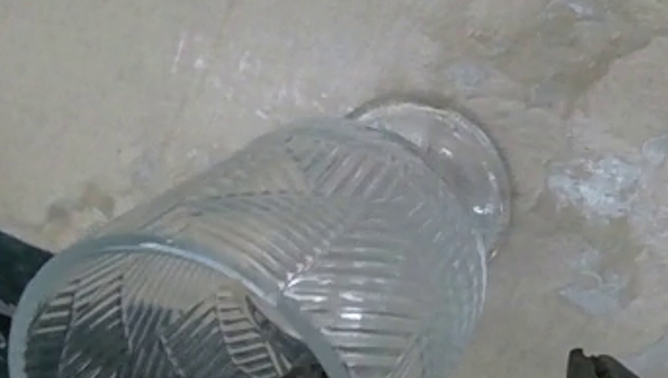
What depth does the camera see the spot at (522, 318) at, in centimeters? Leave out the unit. 23.3
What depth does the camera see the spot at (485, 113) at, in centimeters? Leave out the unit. 21.8
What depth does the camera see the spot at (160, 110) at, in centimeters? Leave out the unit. 26.2
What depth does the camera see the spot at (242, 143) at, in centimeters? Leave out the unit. 25.3
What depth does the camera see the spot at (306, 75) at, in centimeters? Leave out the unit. 23.7
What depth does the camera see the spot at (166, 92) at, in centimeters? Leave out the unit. 25.9
